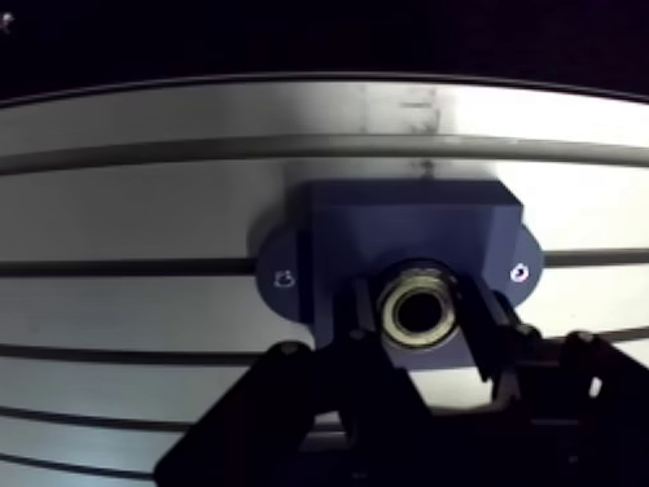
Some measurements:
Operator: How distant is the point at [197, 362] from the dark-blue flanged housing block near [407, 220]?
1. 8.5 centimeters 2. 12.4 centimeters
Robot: 2
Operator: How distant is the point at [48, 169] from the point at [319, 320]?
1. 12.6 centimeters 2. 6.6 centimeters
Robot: 1
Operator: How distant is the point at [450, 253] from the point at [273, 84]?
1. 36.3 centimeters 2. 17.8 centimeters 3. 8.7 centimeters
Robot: 3
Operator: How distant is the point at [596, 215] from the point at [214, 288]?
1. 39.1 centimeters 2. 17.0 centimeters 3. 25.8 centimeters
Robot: 2
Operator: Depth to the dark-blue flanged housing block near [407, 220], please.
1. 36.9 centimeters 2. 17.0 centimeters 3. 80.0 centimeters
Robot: 2
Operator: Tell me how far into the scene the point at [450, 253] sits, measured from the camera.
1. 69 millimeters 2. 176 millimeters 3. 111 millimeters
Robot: 2
